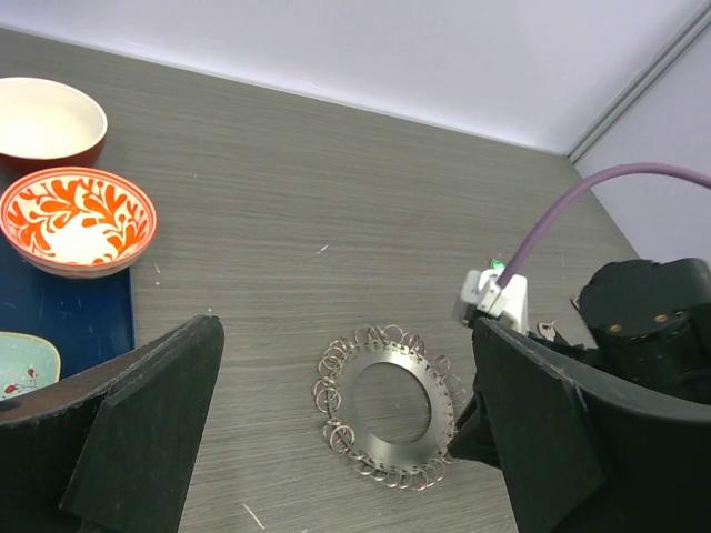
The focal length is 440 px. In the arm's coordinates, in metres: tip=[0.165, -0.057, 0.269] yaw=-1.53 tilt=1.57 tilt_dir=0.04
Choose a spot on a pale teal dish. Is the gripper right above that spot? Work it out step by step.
Pale teal dish: pixel (30, 363)
Going straight down, the gripper lands at: (226, 493)
Error right in the image ≈ -0.156 m
Error up in the image ≈ 0.069 m
Image right, in the arm's axes = (cos(yaw), sin(yaw)) = (cos(-1.53), sin(-1.53)) = (0.041, -0.999)
Image up, in the arm's axes = (-sin(yaw), cos(yaw)) = (0.999, 0.041)
Move = error right * image right + error up * image up = -0.156 * (0.041, -0.999) + 0.069 * (0.999, 0.041) = (0.063, 0.159) m
Goal = tip + move = (0.165, -0.057) + (0.063, 0.159) = (0.228, 0.102) m
Length of the move = sqrt(0.063^2 + 0.159^2) = 0.171 m
Lined up (within 0.02 m)? 0.171 >= 0.02, so no
